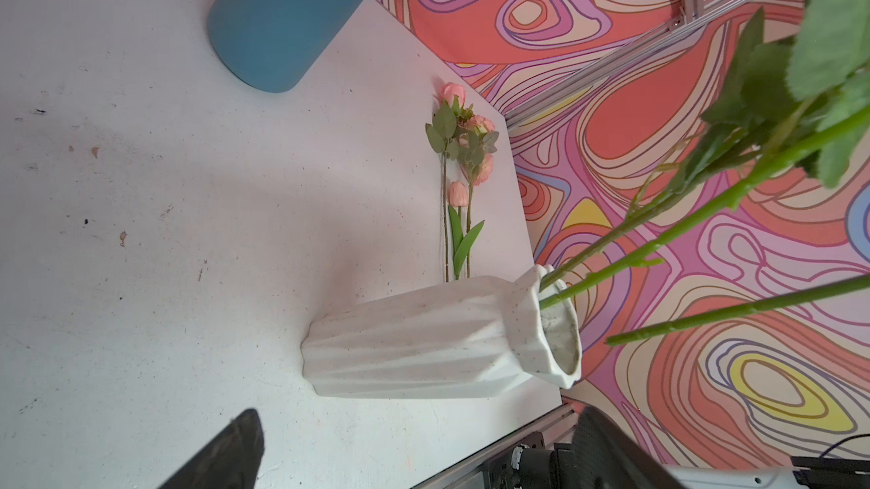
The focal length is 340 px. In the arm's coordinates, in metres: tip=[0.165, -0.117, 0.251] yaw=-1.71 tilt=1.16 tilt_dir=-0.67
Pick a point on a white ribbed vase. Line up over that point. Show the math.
White ribbed vase: at (429, 339)
Spot straight below the gripper: (158, 416)
Error right in the picture ≈ 0.099 m
Error up in the picture ≈ 0.044 m
Picture right, in the arm's axes = (cos(yaw), sin(yaw)) = (cos(-1.71), sin(-1.71)) = (-0.139, -0.990)
Picture up, in the arm's axes = (-sin(yaw), cos(yaw)) = (0.990, -0.139)
Move = error right * picture right + error up * picture up = 0.099 * (-0.139, -0.990) + 0.044 * (0.990, -0.139) = (0.030, -0.104) m
Goal = tip + move = (0.165, -0.117) + (0.030, -0.104) = (0.195, -0.221) m
Distance to move = sqrt(0.030^2 + (-0.104)^2) = 0.108 m
Lined up to begin with (within 0.02 m)? 0.108 >= 0.02, so no
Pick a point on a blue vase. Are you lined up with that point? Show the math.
Blue vase: at (289, 10)
Spot straight below the gripper: (158, 416)
Error right in the picture ≈ -0.014 m (measured in the arm's xy plane; from this camera angle, the point appears right of the landing spot)
Error up in the picture ≈ 0.299 m
Picture right, in the arm's axes = (cos(yaw), sin(yaw)) = (cos(-1.71), sin(-1.71)) = (-0.139, -0.990)
Picture up, in the arm's axes = (-sin(yaw), cos(yaw)) = (0.990, -0.139)
Move = error right * picture right + error up * picture up = -0.014 * (-0.139, -0.990) + 0.299 * (0.990, -0.139) = (0.298, -0.028) m
Goal = tip + move = (0.165, -0.117) + (0.298, -0.028) = (0.463, -0.145) m
Distance to move = sqrt(0.298^2 + (-0.028)^2) = 0.299 m
Lined up (within 0.02 m)? 0.299 >= 0.02, so no
